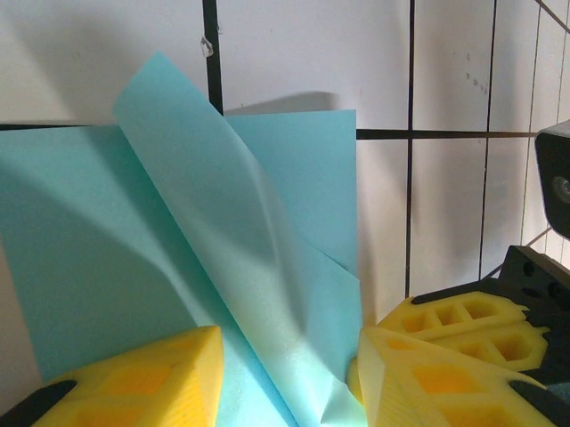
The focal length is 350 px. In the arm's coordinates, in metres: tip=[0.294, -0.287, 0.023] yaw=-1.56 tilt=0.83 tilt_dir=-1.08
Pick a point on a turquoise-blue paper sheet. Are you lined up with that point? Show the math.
Turquoise-blue paper sheet: at (205, 218)
Going straight down, the gripper lands at: (272, 335)
Gap right in the image ≈ -0.020 m
Gap up in the image ≈ 0.034 m
Image right, in the arm's axes = (cos(yaw), sin(yaw)) = (cos(-1.56), sin(-1.56)) = (0.011, -1.000)
Image up, in the arm's axes = (-sin(yaw), cos(yaw)) = (1.000, 0.011)
Move = gap right × image right + gap up × image up = -0.020 × (0.011, -1.000) + 0.034 × (1.000, 0.011) = (0.034, 0.020) m
Goal = tip + move = (0.294, -0.287) + (0.034, 0.020) = (0.328, -0.267) m
Distance to move = √(0.034² + 0.020²) = 0.039 m
Lined up (within 0.02 m)? 0.039 ≥ 0.02, so no
